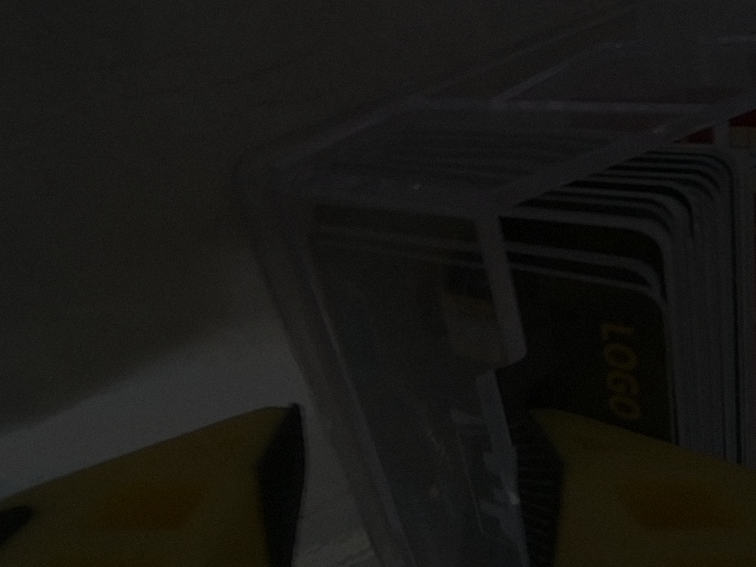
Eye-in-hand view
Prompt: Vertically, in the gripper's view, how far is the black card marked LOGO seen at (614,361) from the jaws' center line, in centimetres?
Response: up by 2.1 centimeters

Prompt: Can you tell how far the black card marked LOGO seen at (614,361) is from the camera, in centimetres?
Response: approximately 7.7 centimeters

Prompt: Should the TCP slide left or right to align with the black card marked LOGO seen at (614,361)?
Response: right

